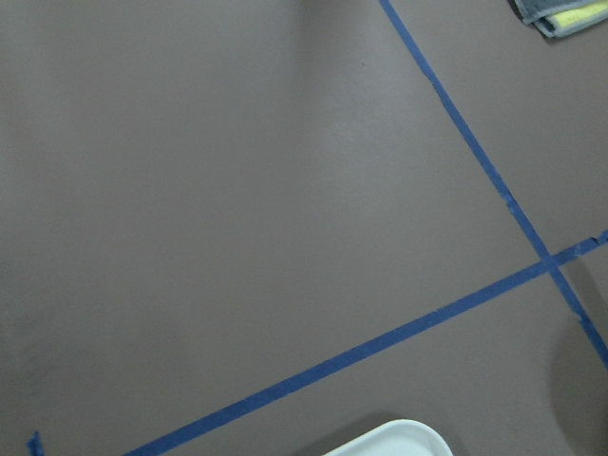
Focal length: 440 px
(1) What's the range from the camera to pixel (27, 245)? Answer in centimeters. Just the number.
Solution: 35.0
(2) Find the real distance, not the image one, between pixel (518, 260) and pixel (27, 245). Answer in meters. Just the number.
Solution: 0.398
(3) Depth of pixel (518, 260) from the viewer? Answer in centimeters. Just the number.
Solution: 36.7
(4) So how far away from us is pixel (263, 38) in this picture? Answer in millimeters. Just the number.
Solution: 426
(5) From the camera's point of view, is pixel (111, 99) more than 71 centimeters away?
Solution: No
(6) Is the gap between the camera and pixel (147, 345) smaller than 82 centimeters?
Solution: Yes
